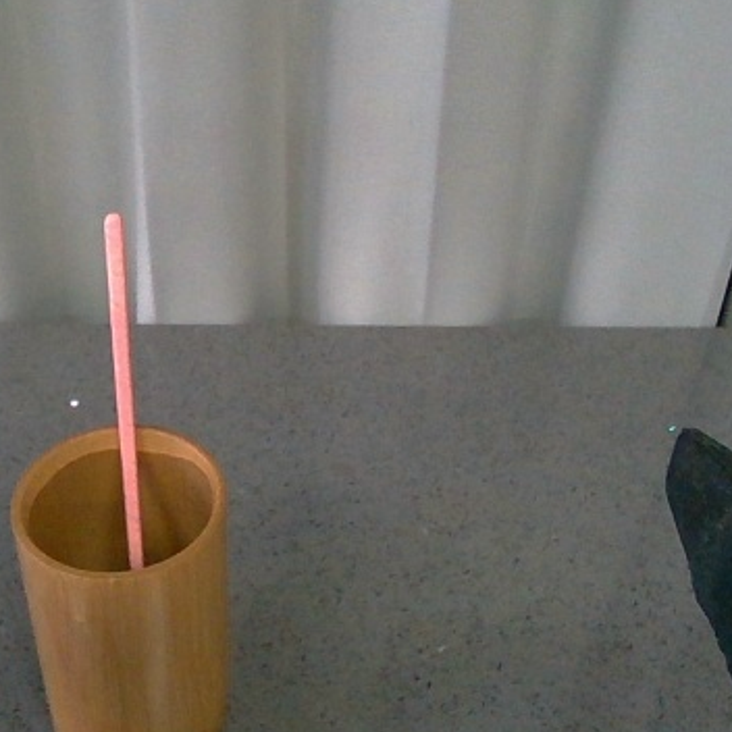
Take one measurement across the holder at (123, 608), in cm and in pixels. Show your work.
Real size ~ 7.5 cm
Edge pixels: (27, 592), (227, 588)
Size in pixels = sqrt((227 - 27)**2 + (592 - 588)**2) = 200 px
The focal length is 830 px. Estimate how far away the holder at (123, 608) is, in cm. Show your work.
Depth = focal length * real size / size in pixels = 830 * 7.5 / 200 = 31.1 cm
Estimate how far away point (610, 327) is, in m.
0.638
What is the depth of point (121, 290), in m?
0.345
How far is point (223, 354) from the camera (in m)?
0.614
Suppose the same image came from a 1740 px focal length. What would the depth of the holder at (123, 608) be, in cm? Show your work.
Depth = focal length * real size / size in pixels = 1740 * 7.5 / 200 = 65.2 cm
